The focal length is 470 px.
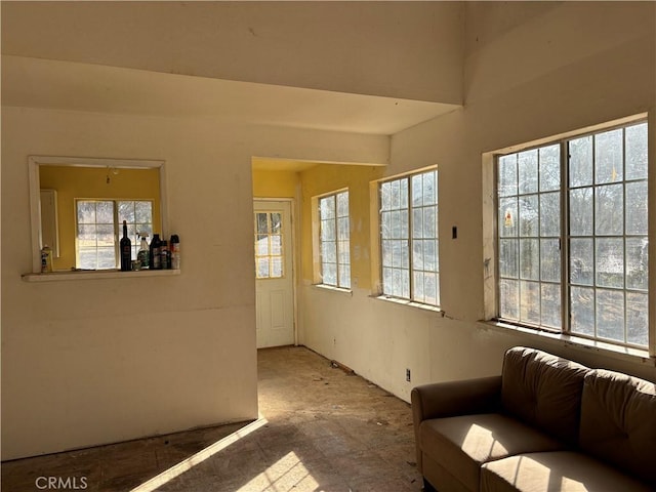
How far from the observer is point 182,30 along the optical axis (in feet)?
8.47

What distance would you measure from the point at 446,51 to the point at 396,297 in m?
2.20

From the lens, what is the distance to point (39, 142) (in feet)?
10.5

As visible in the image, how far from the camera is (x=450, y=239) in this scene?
358cm

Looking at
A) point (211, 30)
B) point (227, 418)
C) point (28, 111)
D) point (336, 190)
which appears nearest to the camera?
point (211, 30)

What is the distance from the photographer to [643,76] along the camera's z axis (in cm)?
223

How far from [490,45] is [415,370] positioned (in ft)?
8.50

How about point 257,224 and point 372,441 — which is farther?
point 257,224

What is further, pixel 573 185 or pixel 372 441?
pixel 372 441

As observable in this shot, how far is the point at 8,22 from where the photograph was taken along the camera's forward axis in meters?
2.26

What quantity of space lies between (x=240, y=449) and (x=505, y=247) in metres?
2.31

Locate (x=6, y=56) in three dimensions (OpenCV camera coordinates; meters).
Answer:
(-1.58, -0.93, 2.30)

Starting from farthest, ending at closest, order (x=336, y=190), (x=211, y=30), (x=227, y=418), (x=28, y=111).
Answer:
(x=336, y=190) > (x=227, y=418) > (x=28, y=111) > (x=211, y=30)

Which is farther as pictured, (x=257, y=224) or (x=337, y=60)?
(x=257, y=224)

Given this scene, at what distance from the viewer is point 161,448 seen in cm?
330

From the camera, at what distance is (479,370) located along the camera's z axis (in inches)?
130

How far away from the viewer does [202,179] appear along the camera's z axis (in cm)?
363

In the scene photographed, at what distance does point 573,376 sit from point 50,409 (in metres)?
3.34

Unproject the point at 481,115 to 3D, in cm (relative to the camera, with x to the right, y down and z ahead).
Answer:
(106, -90, 322)

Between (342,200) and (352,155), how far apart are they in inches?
45.7

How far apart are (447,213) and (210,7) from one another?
216cm

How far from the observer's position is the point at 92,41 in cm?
240

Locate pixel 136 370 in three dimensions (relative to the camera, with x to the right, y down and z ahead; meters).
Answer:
(-1.42, 0.93, 3.47)
